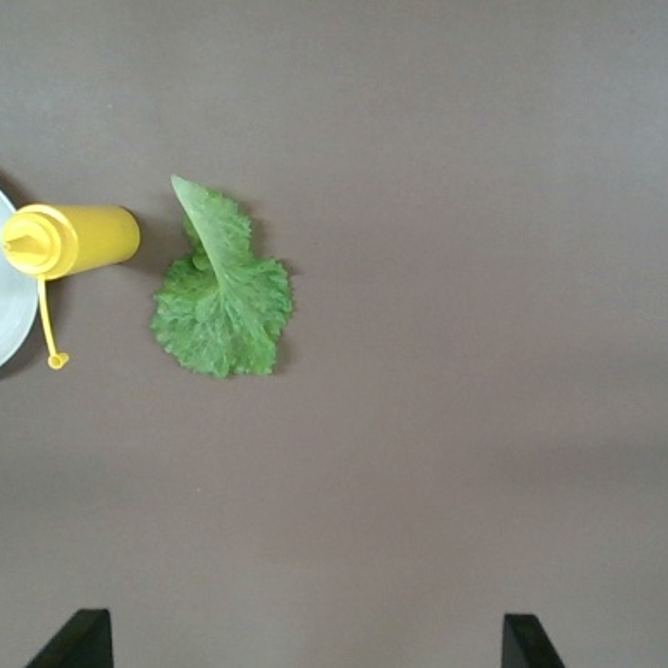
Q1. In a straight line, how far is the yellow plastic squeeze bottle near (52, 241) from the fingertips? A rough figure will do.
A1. 0.34 m

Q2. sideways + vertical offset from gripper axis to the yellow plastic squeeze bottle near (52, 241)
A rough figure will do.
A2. left by 0.18 m and up by 0.12 m

